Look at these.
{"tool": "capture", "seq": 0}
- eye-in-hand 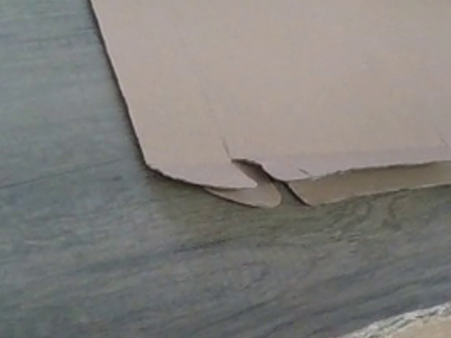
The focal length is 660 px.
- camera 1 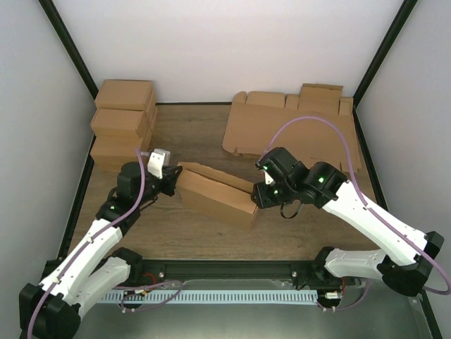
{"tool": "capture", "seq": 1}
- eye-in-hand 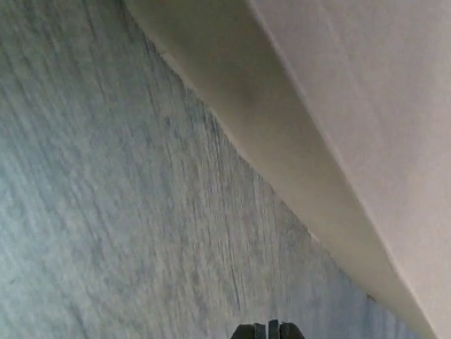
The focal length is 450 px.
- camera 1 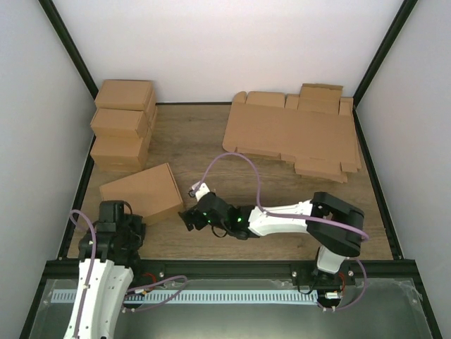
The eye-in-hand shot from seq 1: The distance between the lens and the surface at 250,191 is seventeen centimetres.
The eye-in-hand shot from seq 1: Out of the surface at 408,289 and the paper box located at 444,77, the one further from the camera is the surface at 408,289.
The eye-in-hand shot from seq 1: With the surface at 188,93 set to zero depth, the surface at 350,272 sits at seven centimetres.
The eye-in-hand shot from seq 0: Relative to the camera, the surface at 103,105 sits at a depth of forty-six centimetres.
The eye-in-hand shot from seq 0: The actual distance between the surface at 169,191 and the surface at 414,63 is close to twenty-nine centimetres.
